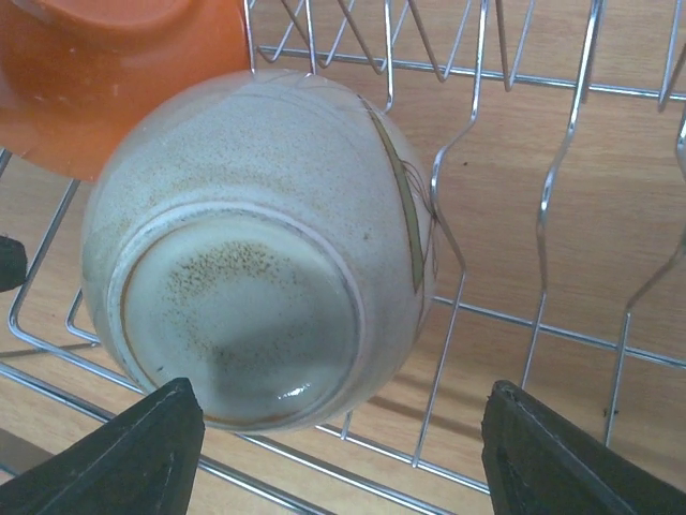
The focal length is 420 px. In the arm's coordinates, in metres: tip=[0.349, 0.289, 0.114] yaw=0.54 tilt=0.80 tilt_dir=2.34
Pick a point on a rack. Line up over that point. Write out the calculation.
Rack: pixel (401, 15)
Where the gripper would land: (342, 404)
Gap right in the image ≈ 0.011 m
Gap up in the image ≈ 0.214 m
Image right, in the arm's axes = (cos(yaw), sin(yaw)) = (cos(0.54), sin(0.54)) = (0.858, 0.514)
Image up, in the arm's axes = (-sin(yaw), cos(yaw)) = (-0.514, 0.858)
Move = gap right · image right + gap up · image up = 0.011 · (0.858, 0.514) + 0.214 · (-0.514, 0.858) = (-0.101, 0.189) m
Goal = tip + move = (0.349, 0.289) + (-0.101, 0.189) = (0.248, 0.478) m
Distance to move = √((-0.101)² + 0.189²) = 0.214 m
Lined up already (within 0.02 m)? 0.214 ≥ 0.02, so no
